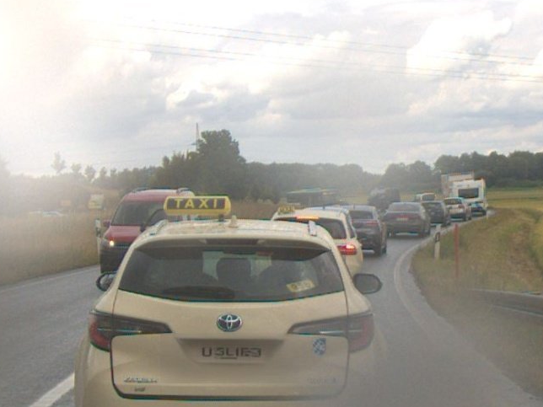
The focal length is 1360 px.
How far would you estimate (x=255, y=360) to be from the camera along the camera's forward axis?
22.4ft

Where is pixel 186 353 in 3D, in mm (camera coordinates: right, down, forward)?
(-427, 718, 6829)

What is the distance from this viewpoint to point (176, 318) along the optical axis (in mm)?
6839

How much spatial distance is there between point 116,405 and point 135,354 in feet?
0.87

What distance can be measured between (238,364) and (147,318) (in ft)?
1.69

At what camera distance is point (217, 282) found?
334 inches

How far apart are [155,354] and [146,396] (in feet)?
0.68

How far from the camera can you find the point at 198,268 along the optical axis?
7546mm

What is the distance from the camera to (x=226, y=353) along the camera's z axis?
22.5 ft

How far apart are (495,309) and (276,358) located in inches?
492

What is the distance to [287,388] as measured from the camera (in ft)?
22.3

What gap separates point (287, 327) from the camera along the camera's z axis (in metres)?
6.83

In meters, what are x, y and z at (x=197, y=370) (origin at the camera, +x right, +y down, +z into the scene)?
(-0.37, 0.81, 6.91)

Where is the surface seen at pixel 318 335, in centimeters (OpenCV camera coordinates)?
(24, 65, 701)

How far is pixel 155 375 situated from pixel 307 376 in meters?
0.76

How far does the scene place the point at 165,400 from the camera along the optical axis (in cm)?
675

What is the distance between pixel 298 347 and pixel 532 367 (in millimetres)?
6280

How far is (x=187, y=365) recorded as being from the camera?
6799mm
